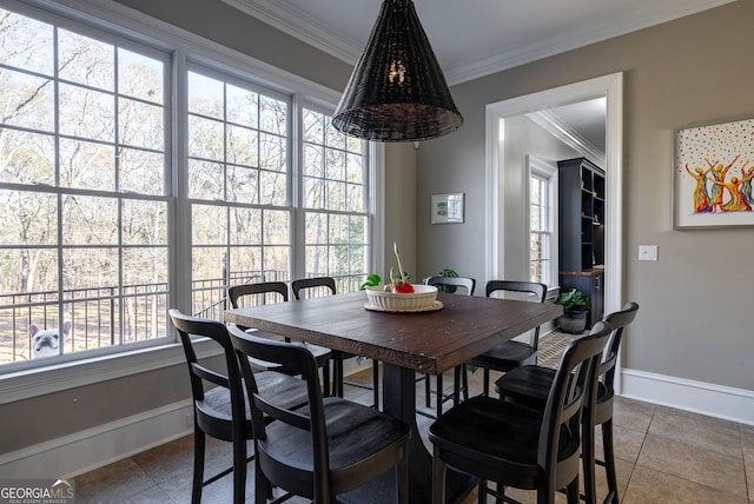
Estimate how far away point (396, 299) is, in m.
1.833
